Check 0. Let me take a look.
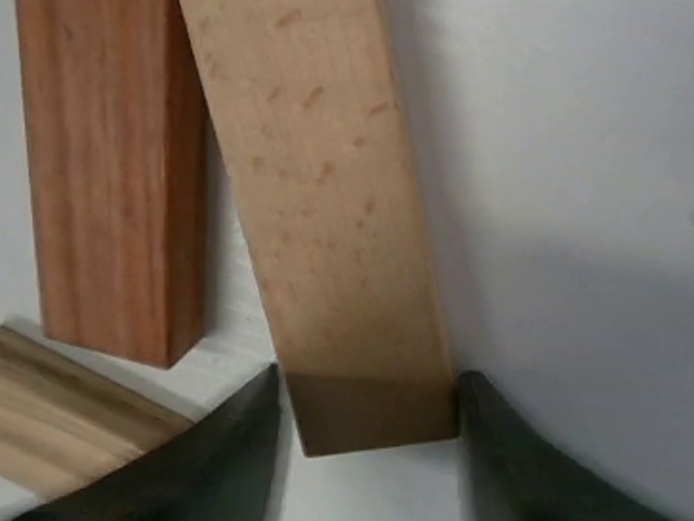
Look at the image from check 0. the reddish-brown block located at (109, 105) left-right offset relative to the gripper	left: 0.045 m
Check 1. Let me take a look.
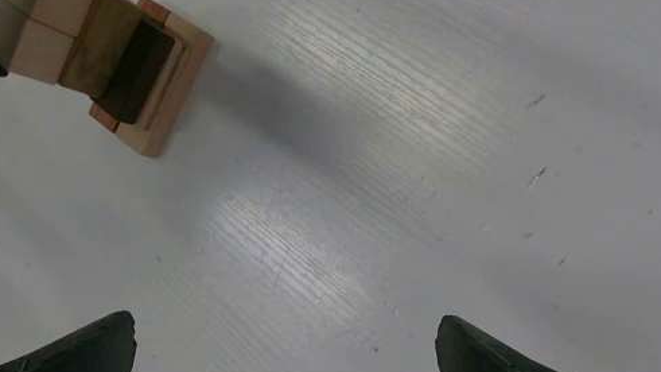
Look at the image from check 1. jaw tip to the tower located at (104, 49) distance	0.234 m
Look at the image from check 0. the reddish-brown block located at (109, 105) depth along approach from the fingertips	0.025 m
